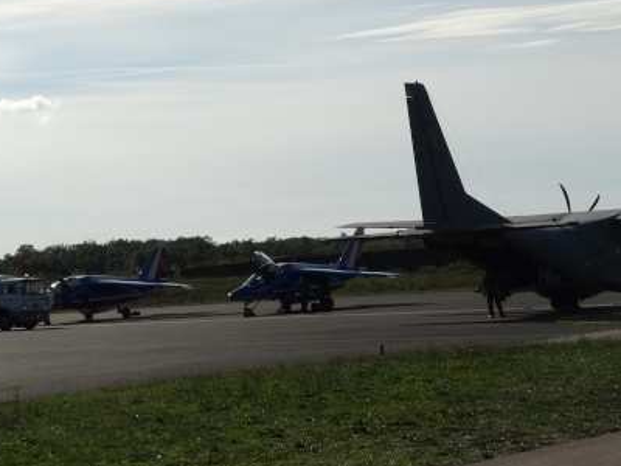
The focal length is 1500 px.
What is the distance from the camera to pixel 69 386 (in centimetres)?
3278

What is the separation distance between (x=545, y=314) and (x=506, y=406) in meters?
28.0

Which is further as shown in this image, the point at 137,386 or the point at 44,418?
the point at 137,386

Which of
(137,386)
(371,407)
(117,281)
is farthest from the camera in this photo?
(117,281)

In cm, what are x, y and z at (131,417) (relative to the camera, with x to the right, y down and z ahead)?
(-297, 304, 2487)

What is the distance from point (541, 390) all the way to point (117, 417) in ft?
23.4

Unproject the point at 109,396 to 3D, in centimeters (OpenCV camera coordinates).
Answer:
(-381, 310, 2847)

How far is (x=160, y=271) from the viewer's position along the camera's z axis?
80.0 metres

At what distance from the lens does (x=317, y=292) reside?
69925 millimetres

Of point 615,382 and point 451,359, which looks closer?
point 615,382

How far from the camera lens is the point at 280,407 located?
83.0 ft

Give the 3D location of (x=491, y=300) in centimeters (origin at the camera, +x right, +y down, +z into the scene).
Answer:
(601, 224, 5012)

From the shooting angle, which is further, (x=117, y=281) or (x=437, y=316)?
(x=117, y=281)

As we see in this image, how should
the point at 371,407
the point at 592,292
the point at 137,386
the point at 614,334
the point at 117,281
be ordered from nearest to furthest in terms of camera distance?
the point at 371,407 → the point at 137,386 → the point at 614,334 → the point at 592,292 → the point at 117,281

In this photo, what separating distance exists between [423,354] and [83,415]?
10.0m

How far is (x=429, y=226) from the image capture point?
48.7m

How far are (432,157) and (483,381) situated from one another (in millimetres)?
21605

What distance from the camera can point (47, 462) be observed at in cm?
2038

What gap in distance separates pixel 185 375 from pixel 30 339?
24893 millimetres

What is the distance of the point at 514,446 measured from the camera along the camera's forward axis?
19.5 m

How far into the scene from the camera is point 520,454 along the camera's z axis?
741 inches

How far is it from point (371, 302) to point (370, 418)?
49701mm

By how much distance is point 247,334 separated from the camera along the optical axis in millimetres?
49957
